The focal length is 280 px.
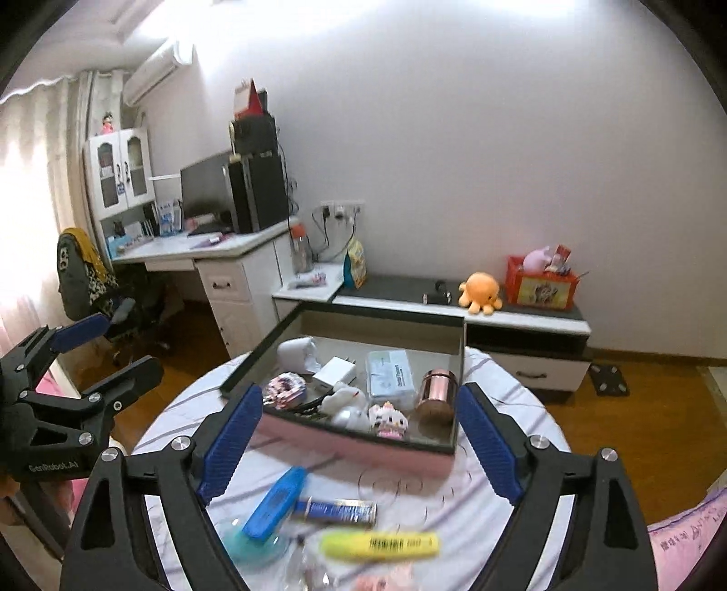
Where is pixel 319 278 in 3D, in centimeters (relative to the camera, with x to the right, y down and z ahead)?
(-18.3, -15.8, 133.0)

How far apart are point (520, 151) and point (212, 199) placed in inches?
64.80

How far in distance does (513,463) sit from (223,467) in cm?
9.1

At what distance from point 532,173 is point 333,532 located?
55.29 inches

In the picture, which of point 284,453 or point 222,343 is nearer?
point 284,453

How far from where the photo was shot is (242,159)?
3.438 feet

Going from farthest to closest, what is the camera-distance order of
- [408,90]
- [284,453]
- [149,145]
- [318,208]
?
[149,145]
[318,208]
[408,90]
[284,453]

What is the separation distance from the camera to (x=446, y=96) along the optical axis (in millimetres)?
933

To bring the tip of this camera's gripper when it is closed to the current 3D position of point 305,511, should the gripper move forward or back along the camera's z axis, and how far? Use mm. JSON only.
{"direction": "forward", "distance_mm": 84}

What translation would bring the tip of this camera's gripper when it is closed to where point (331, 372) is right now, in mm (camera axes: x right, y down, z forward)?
(-36, 44, 238)

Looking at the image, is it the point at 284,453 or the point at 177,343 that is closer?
the point at 284,453

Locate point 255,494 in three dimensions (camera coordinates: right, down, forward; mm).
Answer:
(-107, 192, 236)

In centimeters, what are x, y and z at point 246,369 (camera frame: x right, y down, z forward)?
(-15.0, 7.7, 35.1)

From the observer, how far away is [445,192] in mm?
1172

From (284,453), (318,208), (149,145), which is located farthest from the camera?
(149,145)

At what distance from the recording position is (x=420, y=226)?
4.234 ft

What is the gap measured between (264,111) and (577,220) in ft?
5.309

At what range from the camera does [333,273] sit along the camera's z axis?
1.417 metres

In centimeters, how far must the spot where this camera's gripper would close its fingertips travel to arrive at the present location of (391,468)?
18.4

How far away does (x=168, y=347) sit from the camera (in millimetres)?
1649

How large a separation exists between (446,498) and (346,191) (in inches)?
53.45

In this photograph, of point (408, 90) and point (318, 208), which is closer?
point (408, 90)

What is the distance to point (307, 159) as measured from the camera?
1291 millimetres

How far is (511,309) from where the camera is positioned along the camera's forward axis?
1071mm

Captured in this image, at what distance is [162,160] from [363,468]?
2.440 metres

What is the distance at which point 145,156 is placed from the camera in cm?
154.9

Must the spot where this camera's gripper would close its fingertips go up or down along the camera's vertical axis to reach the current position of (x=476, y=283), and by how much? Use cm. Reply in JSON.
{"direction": "up", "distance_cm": 15.2}
